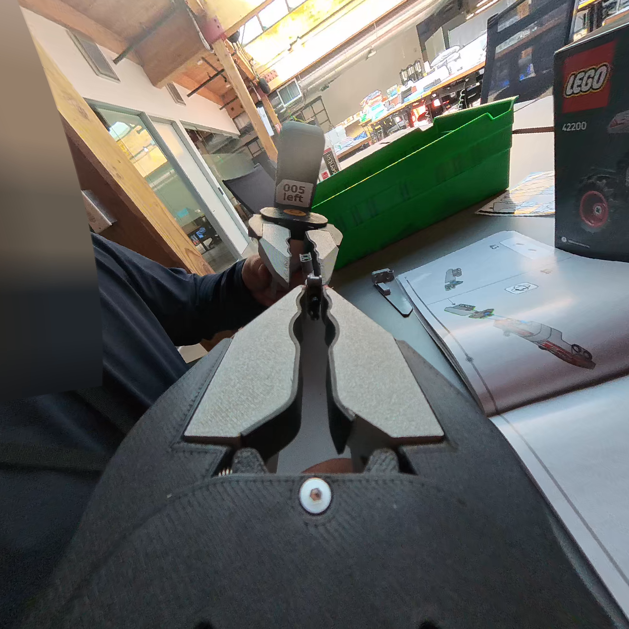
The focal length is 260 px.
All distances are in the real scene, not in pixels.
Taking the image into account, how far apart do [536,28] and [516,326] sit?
1.638 metres

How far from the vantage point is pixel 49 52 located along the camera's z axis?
250.1 centimetres

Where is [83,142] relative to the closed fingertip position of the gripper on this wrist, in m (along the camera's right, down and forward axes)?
(-0.646, -0.465, 0.584)

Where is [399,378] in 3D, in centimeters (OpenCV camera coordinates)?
(2.6, 2.0, 8.0)

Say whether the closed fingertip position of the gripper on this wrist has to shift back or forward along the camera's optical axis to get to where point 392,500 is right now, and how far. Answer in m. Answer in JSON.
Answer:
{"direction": "back", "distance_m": 0.104}

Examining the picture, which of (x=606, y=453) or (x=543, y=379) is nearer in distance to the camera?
(x=606, y=453)

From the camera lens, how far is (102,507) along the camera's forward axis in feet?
0.168

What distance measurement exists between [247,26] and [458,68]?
12.233 feet

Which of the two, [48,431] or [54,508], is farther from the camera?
[48,431]

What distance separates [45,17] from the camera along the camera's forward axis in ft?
8.566

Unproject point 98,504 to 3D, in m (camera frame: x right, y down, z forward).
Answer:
(-0.042, 0.037, 0.052)

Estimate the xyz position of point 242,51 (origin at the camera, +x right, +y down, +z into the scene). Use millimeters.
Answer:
(-1334, -4851, 4875)

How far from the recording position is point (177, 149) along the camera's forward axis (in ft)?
13.599

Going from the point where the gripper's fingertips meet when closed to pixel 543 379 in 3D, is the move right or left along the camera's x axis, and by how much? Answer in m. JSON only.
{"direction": "right", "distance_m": 0.126}

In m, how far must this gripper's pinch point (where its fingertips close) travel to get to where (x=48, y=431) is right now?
0.263

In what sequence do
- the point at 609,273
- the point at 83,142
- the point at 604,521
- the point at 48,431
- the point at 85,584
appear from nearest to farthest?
the point at 85,584 < the point at 604,521 < the point at 609,273 < the point at 48,431 < the point at 83,142

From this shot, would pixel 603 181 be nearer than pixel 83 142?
Yes

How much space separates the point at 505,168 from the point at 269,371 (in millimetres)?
424

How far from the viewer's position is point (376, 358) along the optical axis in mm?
87

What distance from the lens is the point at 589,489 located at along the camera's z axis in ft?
0.357

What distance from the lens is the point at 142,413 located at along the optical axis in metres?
0.296

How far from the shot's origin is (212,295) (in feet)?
1.339

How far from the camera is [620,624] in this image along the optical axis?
8.7cm

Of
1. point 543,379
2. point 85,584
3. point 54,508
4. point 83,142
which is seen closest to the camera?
point 85,584

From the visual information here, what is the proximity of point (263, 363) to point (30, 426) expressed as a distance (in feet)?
0.869

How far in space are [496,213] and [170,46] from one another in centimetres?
550.7

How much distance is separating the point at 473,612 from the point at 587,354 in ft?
0.525
